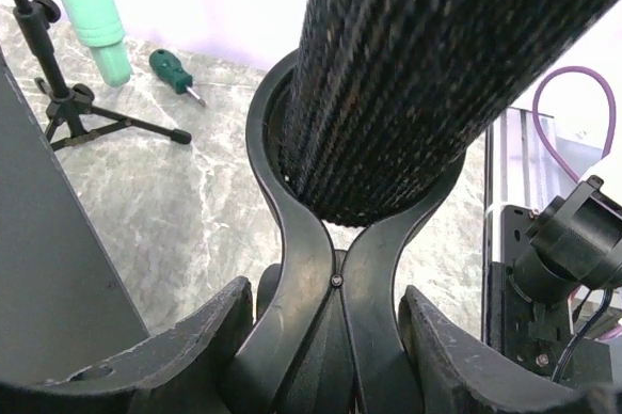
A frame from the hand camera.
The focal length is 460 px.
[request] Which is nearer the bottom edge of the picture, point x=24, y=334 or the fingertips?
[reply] Point x=24, y=334.
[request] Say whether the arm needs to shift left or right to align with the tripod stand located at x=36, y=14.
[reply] Left.
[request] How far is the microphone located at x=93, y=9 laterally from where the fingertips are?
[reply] 17.1 cm left.
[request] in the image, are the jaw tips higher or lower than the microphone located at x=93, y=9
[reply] Lower.
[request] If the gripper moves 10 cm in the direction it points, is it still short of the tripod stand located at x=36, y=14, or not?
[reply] Yes.
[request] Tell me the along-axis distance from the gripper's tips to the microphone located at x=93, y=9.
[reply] About 23.3 cm.
